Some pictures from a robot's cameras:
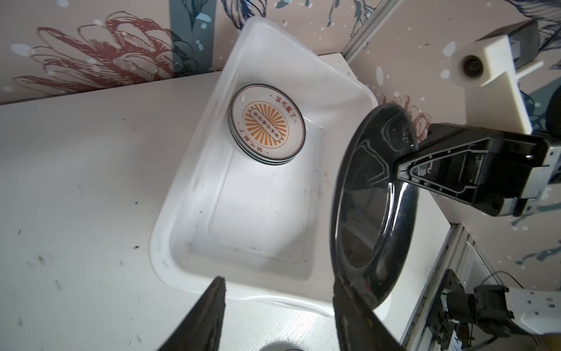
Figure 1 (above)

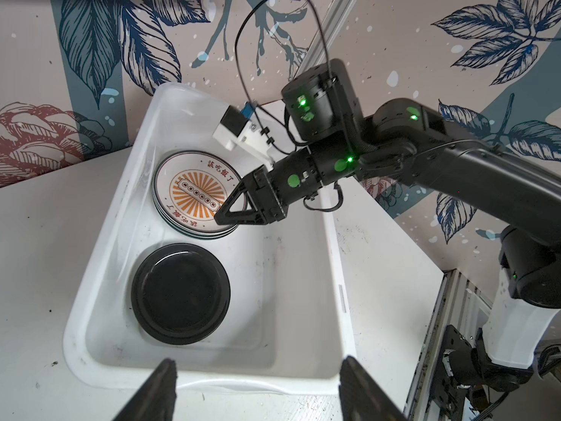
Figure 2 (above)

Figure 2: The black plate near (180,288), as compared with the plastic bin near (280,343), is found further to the left in the image.
